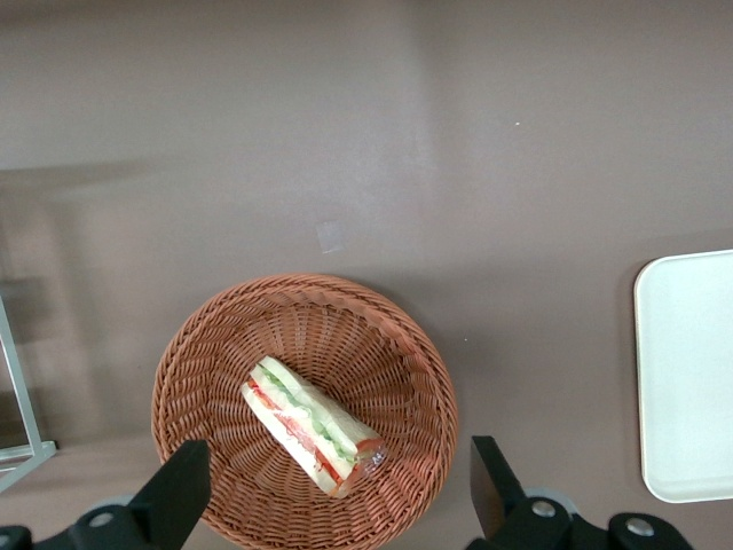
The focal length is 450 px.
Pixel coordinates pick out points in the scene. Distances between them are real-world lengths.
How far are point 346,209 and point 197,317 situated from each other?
0.180 metres

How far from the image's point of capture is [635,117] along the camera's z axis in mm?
433

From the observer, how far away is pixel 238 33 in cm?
43.9

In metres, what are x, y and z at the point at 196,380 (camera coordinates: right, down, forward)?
(-0.180, 0.103, 0.461)

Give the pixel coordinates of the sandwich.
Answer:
(307, 424)

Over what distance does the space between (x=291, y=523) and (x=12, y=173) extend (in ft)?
1.551

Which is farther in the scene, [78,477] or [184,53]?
[78,477]

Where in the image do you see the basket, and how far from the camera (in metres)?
[218, 343], 0.462 metres

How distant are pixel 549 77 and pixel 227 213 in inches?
13.78

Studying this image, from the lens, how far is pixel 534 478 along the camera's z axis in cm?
48.3

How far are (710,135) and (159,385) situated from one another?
0.591m

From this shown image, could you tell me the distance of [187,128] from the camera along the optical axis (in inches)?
17.82

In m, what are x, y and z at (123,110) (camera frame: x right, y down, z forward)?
(-0.253, -0.176, 0.453)

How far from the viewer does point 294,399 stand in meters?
0.411

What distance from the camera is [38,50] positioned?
0.448 meters

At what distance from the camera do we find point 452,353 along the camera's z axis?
0.469 meters

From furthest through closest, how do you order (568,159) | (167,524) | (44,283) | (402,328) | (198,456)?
(44,283)
(568,159)
(402,328)
(198,456)
(167,524)

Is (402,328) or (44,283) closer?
(402,328)

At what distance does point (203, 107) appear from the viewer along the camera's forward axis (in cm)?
44.9
